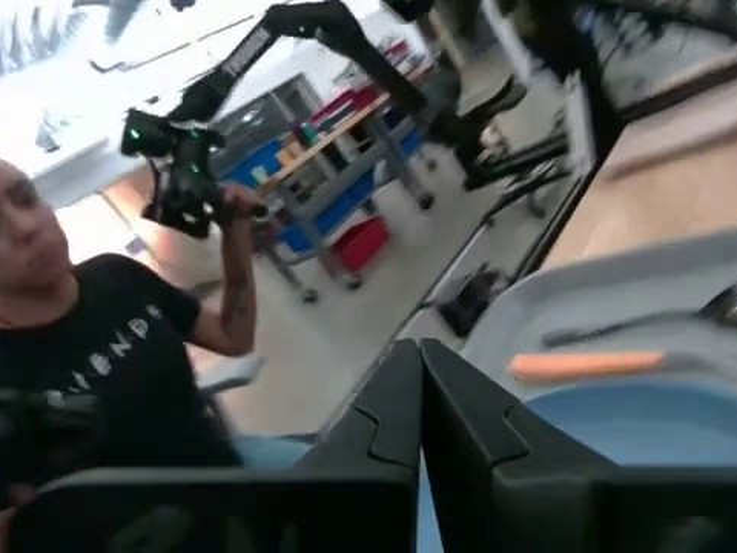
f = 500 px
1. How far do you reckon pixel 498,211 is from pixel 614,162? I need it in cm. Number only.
277.8
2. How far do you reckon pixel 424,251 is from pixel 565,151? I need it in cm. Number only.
278.0
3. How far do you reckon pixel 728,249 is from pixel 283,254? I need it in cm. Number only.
386.2
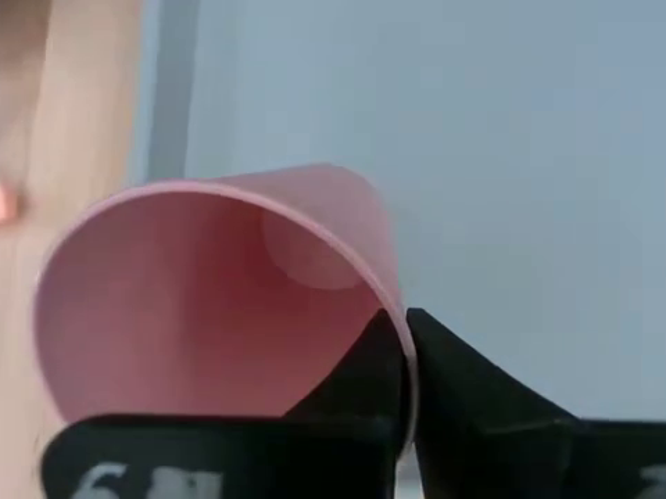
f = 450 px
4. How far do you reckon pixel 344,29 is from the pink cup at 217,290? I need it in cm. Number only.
16.8
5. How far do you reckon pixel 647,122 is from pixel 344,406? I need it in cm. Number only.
26.0
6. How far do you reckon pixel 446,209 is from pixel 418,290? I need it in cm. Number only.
4.6
